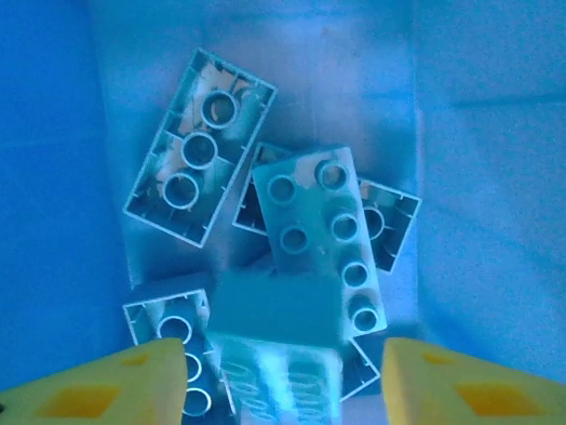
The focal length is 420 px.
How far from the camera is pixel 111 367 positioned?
0.246 feet

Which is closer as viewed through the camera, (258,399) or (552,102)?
(552,102)

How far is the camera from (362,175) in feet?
0.576

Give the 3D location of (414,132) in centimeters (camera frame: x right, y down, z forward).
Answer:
(5.4, -3.3, 17.3)

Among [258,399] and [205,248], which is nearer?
[258,399]

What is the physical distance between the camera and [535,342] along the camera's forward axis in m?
0.111

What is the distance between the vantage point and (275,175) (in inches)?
5.27

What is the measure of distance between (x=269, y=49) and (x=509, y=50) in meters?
0.086

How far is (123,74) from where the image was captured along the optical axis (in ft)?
0.535

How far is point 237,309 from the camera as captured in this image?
4.34 inches

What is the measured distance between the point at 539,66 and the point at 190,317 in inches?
5.55

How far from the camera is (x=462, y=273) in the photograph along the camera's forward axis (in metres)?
0.147

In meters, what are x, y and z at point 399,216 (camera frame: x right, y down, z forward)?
(0.045, 0.002, 0.164)

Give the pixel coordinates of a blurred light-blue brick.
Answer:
(281, 332)

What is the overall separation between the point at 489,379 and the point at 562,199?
51 mm

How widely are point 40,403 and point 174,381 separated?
0.083 feet

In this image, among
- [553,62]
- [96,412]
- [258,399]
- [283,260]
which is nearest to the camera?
[96,412]

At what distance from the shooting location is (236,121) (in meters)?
0.155
